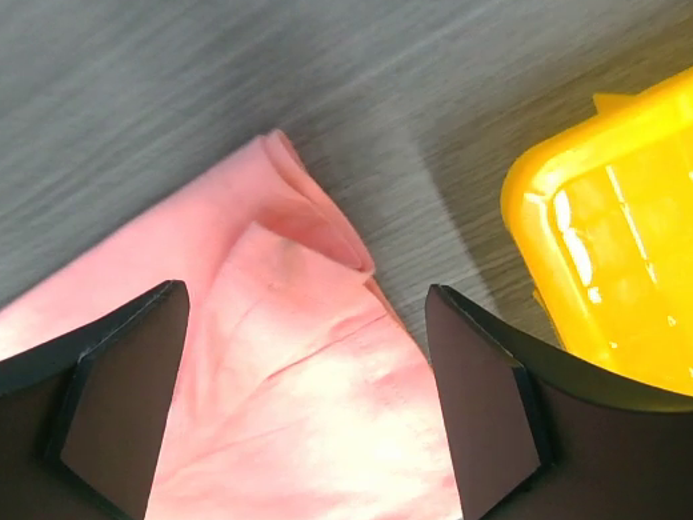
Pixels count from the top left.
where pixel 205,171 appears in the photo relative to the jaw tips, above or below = Above.
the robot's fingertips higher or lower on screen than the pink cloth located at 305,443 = Higher.
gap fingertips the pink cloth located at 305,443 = 13cm.
